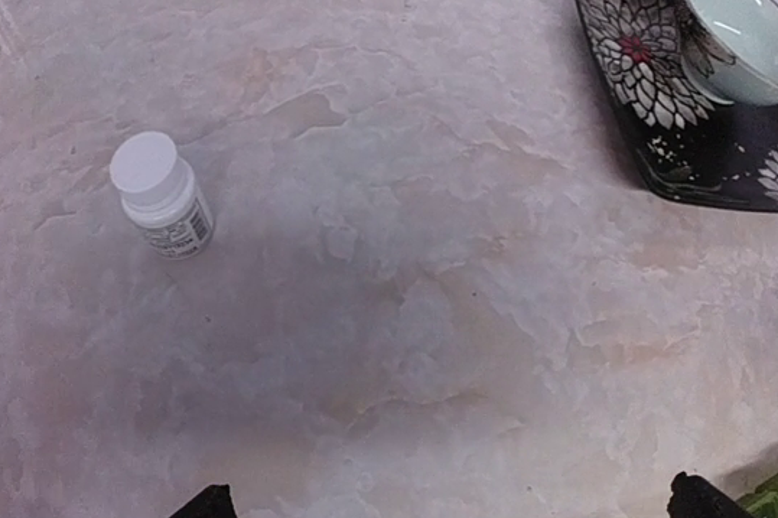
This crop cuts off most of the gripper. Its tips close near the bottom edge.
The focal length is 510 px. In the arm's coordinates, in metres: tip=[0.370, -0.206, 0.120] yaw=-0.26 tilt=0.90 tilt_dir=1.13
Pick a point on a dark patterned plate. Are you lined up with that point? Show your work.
Dark patterned plate: pixel (703, 153)
Spot straight below the gripper: (394, 499)
Gap right in the picture ≈ 0.189 m
Gap up in the picture ≈ 0.190 m
Picture right, in the arm's axes = (cos(yaw), sin(yaw)) = (cos(-0.26), sin(-0.26)) = (0.966, -0.257)
Picture up, in the arm's axes = (-sin(yaw), cos(yaw)) = (0.257, 0.966)
Move = gap right * picture right + gap up * picture up = 0.189 * (0.966, -0.257) + 0.190 * (0.257, 0.966) = (0.231, 0.135) m
Target = tip + move = (0.370, -0.206) + (0.231, 0.135) = (0.601, -0.071) m
Distance to move = sqrt(0.231^2 + 0.135^2) = 0.268 m
Lined up (within 0.02 m)? 0.268 >= 0.02, so no
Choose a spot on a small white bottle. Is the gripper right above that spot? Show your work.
Small white bottle: pixel (165, 204)
Spot straight below the gripper: (394, 499)
Gap right in the picture ≈ -0.098 m
Gap up in the picture ≈ 0.102 m
Picture right, in the arm's axes = (cos(yaw), sin(yaw)) = (cos(-0.26), sin(-0.26)) = (0.966, -0.257)
Picture up, in the arm's axes = (-sin(yaw), cos(yaw)) = (0.257, 0.966)
Move = gap right * picture right + gap up * picture up = -0.098 * (0.966, -0.257) + 0.102 * (0.257, 0.966) = (-0.068, 0.124) m
Target = tip + move = (0.370, -0.206) + (-0.068, 0.124) = (0.302, -0.082) m
Distance to move = sqrt((-0.068)^2 + 0.124^2) = 0.141 m
Lined up (within 0.02 m)? 0.141 >= 0.02, so no
